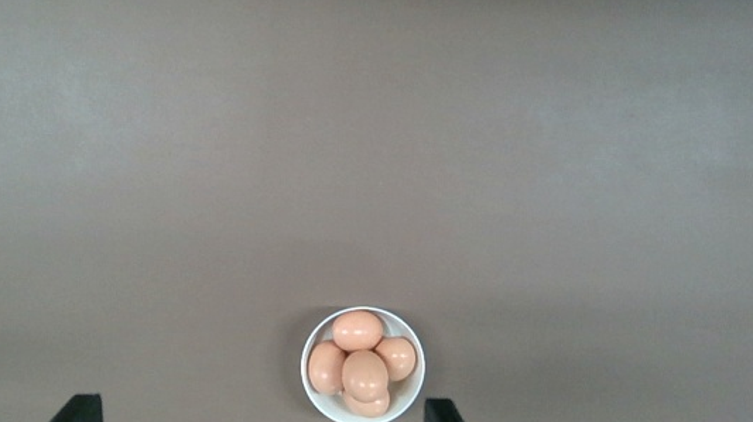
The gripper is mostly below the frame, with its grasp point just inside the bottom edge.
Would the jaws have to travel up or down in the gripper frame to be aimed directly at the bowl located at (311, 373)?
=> Down
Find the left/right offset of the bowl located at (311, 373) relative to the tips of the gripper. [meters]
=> Right 0.021 meters
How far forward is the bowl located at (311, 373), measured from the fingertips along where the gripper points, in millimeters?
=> ~350 millimeters
